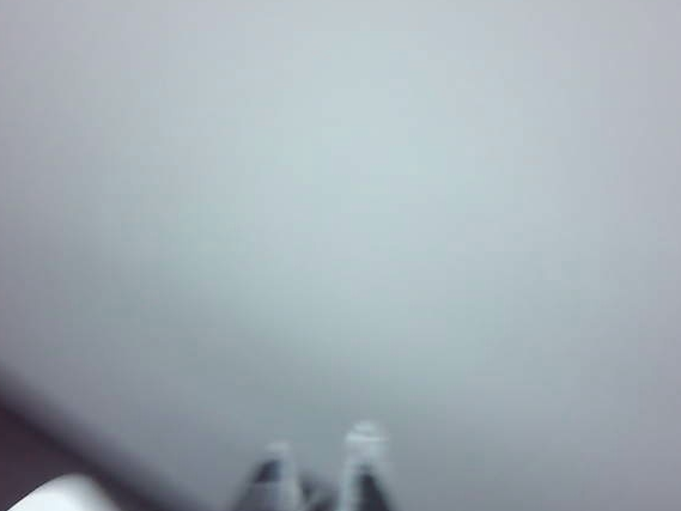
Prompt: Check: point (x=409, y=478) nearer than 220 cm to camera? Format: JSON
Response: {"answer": true}

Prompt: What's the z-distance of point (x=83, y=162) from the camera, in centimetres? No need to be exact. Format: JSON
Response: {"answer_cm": 97}

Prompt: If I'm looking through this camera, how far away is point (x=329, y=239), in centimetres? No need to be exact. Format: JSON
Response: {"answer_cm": 81}

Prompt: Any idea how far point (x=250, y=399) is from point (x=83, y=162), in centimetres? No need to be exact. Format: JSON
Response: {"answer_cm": 53}

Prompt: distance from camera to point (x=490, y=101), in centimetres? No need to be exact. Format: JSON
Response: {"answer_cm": 61}

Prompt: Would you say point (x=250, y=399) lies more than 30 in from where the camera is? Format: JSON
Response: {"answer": true}

